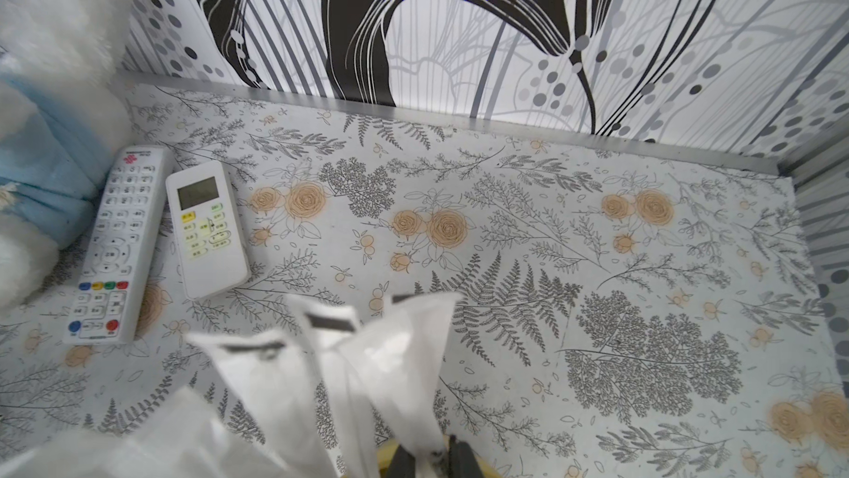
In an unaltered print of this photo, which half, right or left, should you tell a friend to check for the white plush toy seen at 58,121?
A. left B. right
A

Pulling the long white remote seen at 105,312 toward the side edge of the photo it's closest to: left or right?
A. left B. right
A

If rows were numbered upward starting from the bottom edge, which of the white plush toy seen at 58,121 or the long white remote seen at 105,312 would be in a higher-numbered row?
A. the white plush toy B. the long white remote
A

